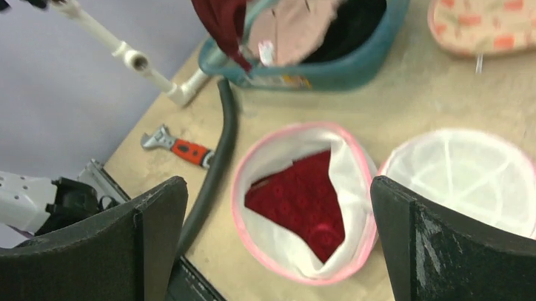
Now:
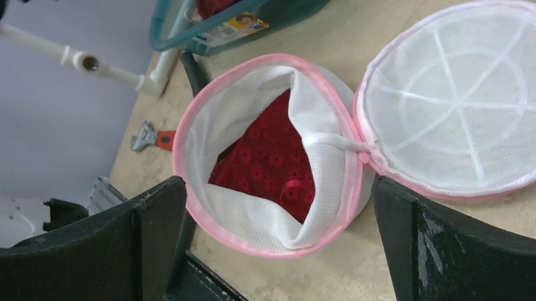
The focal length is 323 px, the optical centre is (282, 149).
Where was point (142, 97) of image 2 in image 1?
[163, 101]
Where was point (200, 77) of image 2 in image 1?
[232, 105]
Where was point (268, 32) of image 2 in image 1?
[308, 91]
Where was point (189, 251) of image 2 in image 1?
[184, 256]
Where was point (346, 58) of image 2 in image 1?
[371, 136]
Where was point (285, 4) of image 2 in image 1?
[334, 78]
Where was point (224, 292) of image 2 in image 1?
[215, 300]
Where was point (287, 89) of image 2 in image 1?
[327, 150]
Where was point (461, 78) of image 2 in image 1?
[458, 182]
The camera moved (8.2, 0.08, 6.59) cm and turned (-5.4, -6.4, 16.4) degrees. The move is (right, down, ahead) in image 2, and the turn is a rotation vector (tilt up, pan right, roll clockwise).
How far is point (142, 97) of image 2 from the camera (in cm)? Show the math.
Same point in image 1: (163, 101)
Lens distortion: small
With the camera's turn undone = (163, 101) rotated by (5.4, 6.4, -16.4) degrees = (188, 102)
Shift in x = 188 - 142 = 46 px
Pixels from centre = 188 - 282 = -94 px
Depth = (focal length * move right - pixels from centre * move ahead) / shift = (323 * 8.2 - (-94) * 6.59) / 46 = (2648.6 - (-619.46)) / 46 = 3268.06 / 46 = 71.0 cm
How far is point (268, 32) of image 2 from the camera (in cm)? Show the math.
Same point in image 1: (308, 91)
Lens distortion: small
With the camera's turn undone = (308, 91) rotated by (5.4, 6.4, -16.4) degrees = (323, 48)
Shift in x = 323 - 268 = 55 px
Pixels from centre = 323 - 282 = 41 px
Depth = (focal length * move right - pixels from centre * move ahead) / shift = (323 * 8.2 - 41 * 6.59) / 55 = (2648.6 - 270.19) / 55 = 2378.41 / 55 = 43.2 cm
